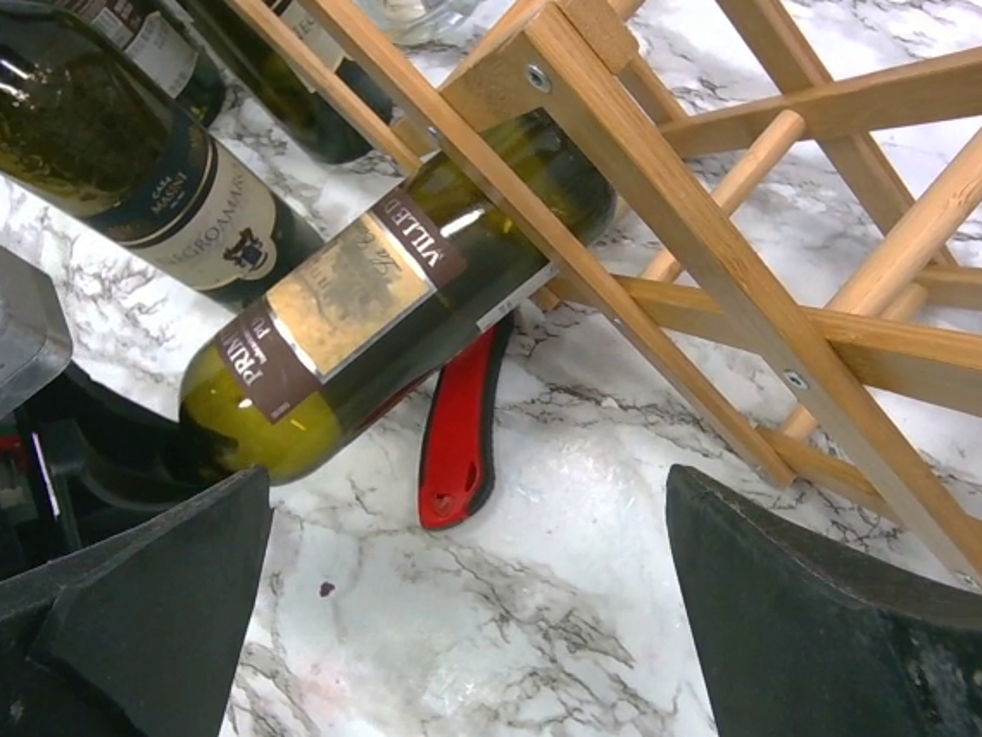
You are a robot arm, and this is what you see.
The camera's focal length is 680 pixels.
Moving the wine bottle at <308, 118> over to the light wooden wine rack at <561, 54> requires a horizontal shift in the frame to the right.
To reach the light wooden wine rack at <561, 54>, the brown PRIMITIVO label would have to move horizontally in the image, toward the right.
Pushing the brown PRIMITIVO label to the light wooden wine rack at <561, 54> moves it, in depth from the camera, closer
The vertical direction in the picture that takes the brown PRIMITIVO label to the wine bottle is up.
